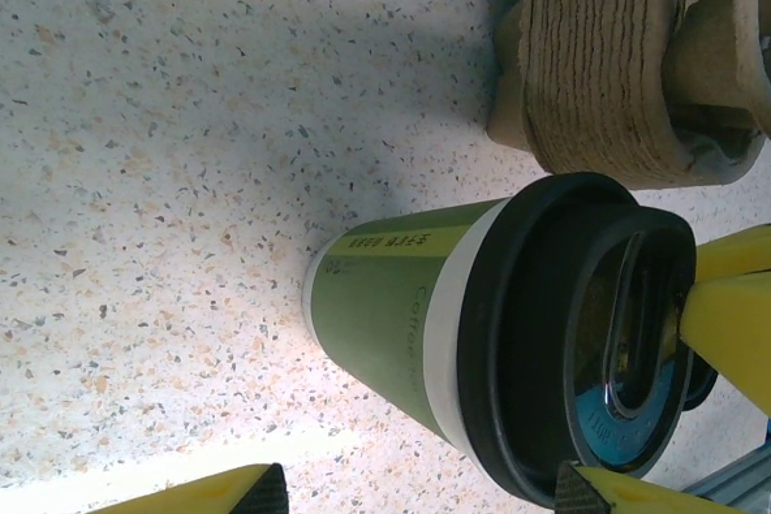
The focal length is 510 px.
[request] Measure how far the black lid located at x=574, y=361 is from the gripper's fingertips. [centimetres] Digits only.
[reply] 4.6
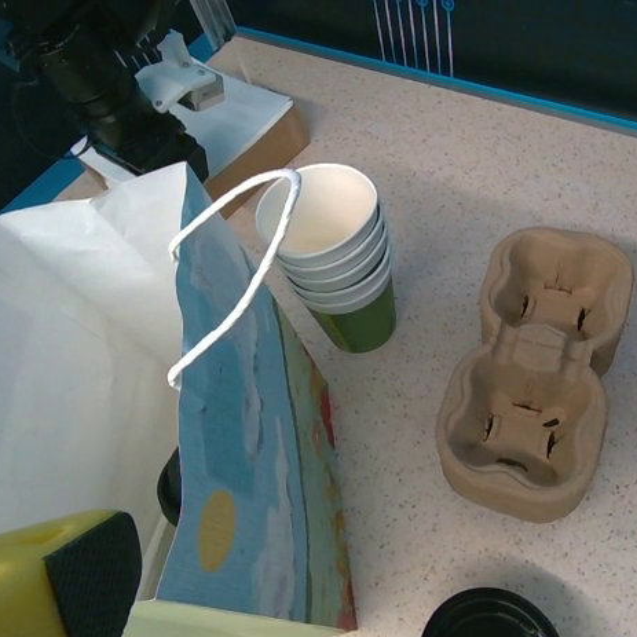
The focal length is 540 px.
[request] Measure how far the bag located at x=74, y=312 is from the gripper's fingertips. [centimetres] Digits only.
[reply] 31.7
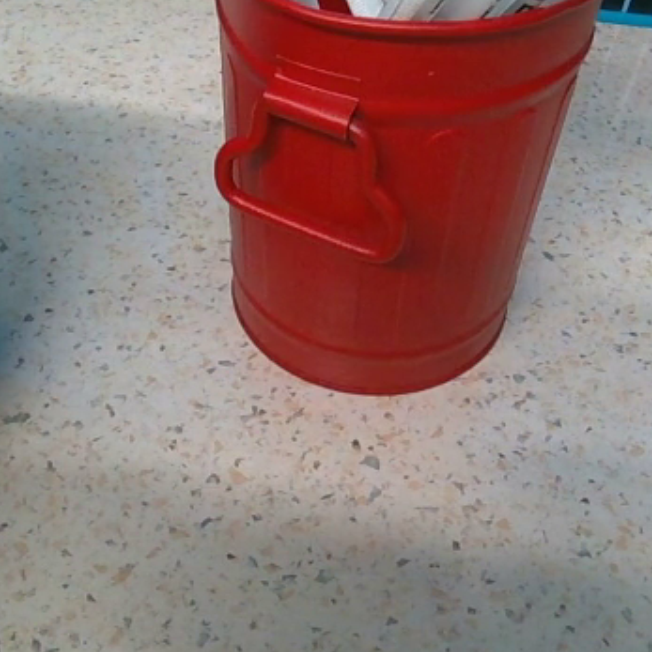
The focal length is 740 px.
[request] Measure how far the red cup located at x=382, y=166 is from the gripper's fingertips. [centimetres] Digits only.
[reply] 9.4
